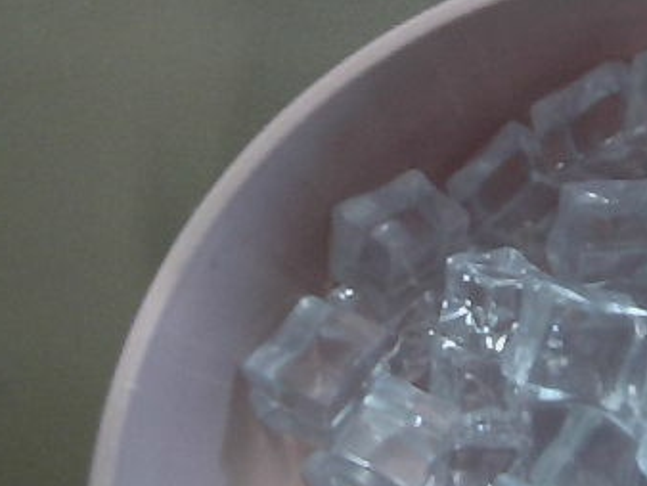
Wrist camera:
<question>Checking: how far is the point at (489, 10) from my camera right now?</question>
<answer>About 14.4 cm</answer>
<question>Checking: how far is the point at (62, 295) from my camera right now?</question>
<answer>About 25.7 cm</answer>
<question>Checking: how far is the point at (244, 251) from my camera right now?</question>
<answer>About 16.7 cm</answer>
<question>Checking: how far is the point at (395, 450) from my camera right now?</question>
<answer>About 19.0 cm</answer>
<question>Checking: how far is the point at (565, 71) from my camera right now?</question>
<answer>About 17.8 cm</answer>
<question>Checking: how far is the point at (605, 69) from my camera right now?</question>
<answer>About 17.4 cm</answer>
